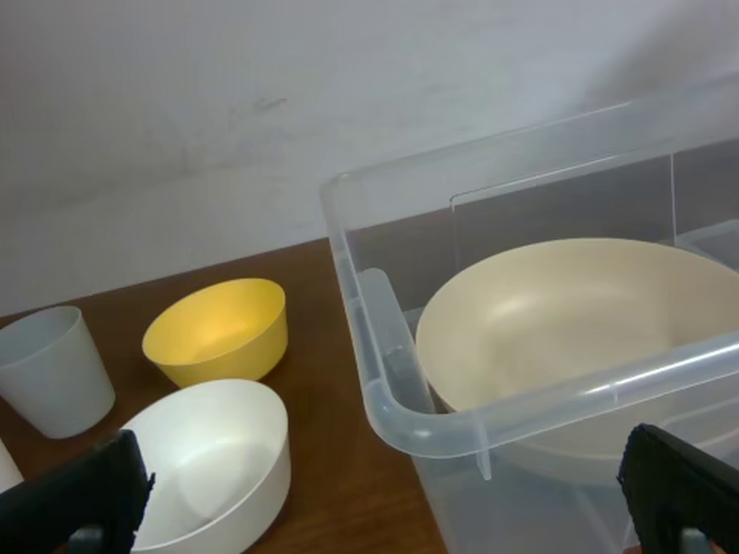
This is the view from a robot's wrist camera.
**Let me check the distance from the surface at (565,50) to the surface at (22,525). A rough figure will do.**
25 in

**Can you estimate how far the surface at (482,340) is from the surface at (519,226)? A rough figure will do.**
5 in

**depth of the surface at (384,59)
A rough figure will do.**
22 in

